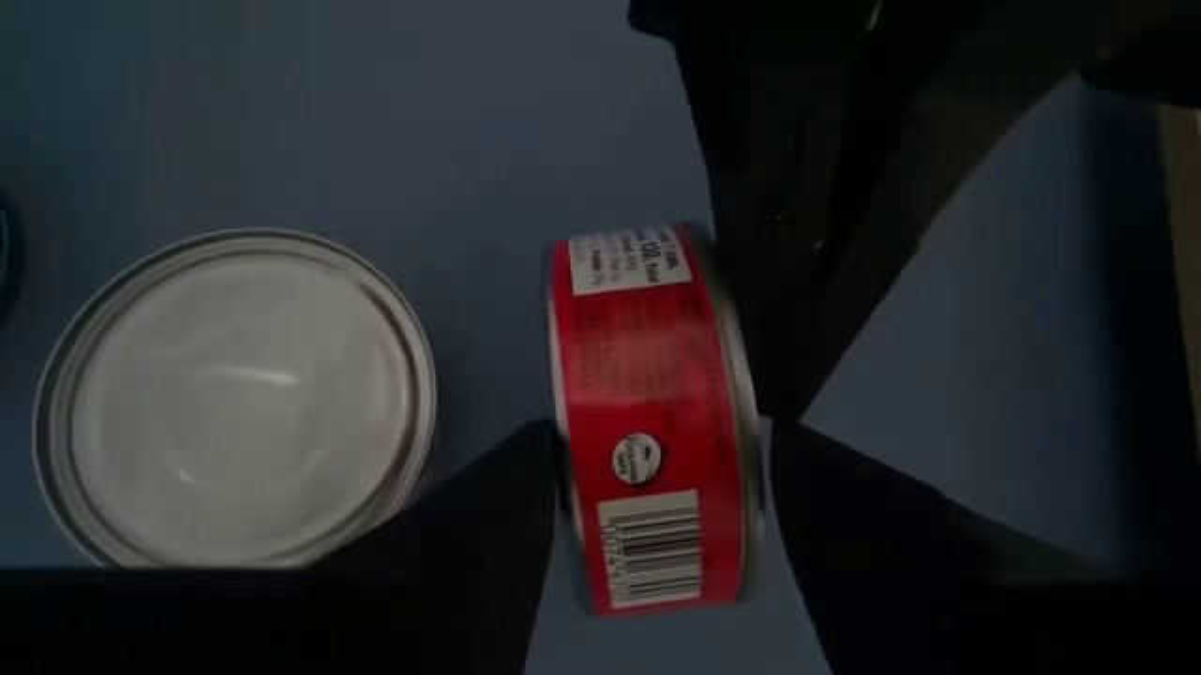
Set the gripper width for the barcode label at (652, 550): how wide is it (cm)? Leave out the unit.
1.6
